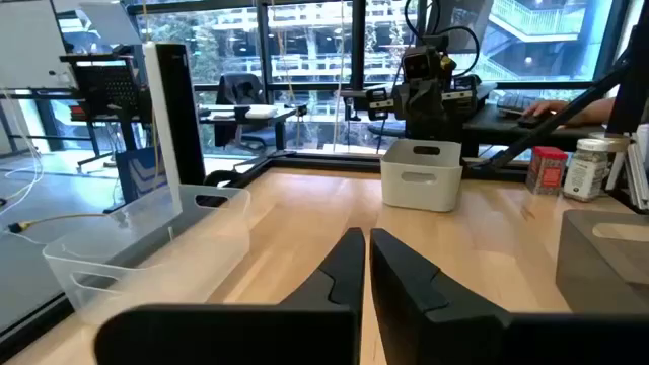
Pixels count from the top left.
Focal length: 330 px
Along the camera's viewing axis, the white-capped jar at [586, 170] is 56.4 cm out.
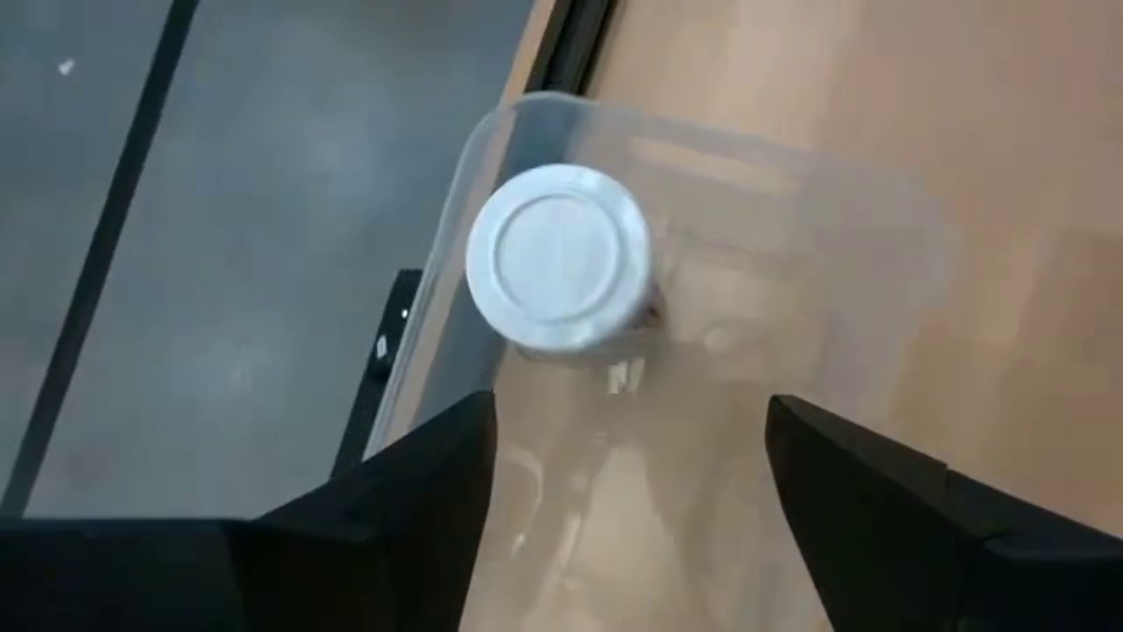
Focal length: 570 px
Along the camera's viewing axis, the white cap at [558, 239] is 12.8 cm out.
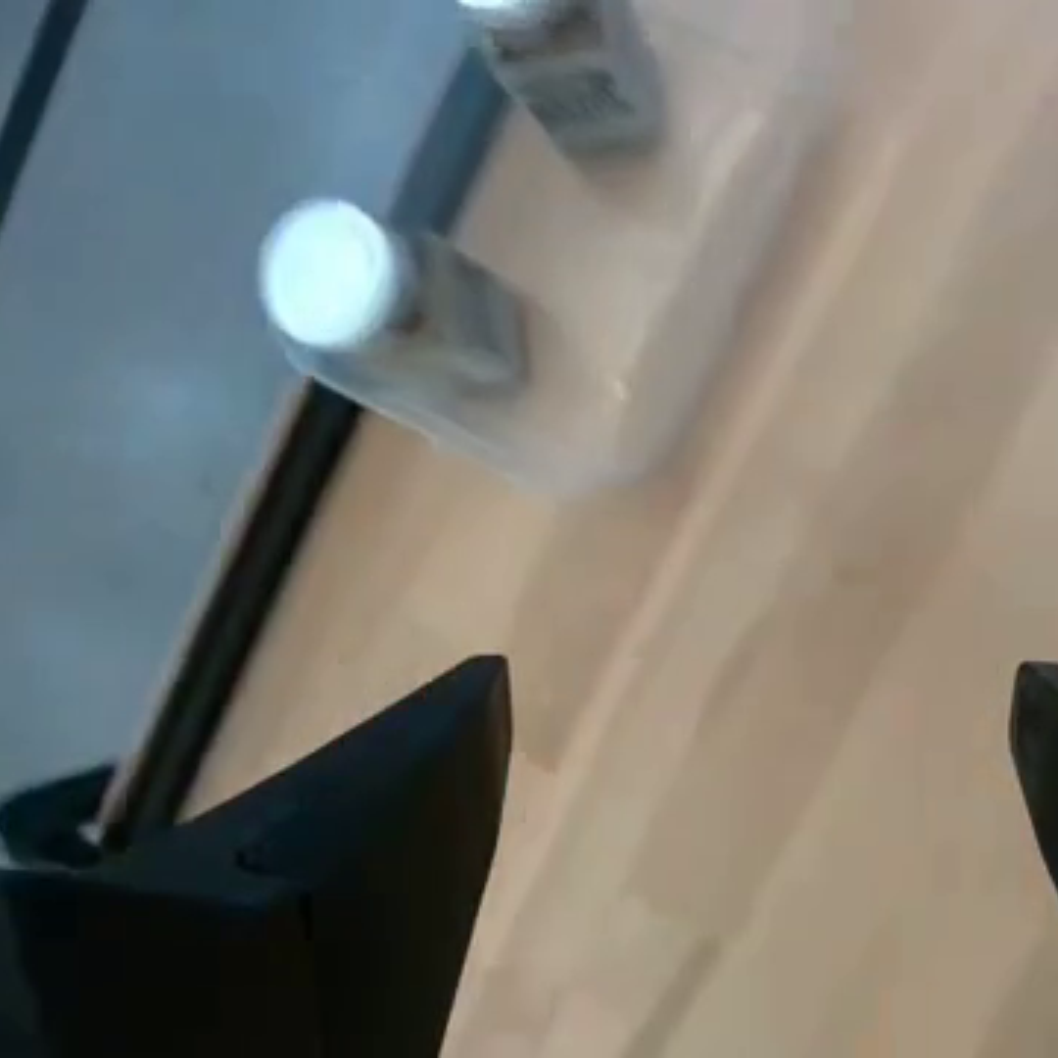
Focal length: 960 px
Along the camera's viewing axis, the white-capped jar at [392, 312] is 28.9 cm out.
